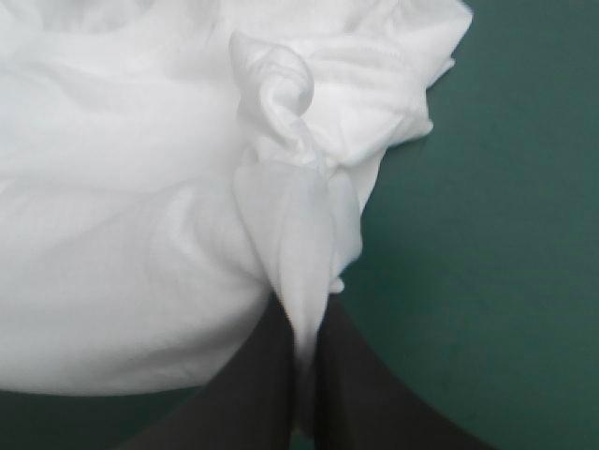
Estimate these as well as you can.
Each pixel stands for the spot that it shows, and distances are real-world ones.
1. Please compute the straight-line distance between the point at 508,44 and the point at 537,394.
approx. 188 millimeters
2. Quick one: depth of the point at 135,28?
approx. 262 millimeters
3. So how far away from us is the point at 489,202 in this picture?
approx. 253 millimeters
4. how far the point at 135,28 from the point at 27,398
approx. 232 millimeters
5. Say the depth of the point at 27,398.
approx. 287 millimeters
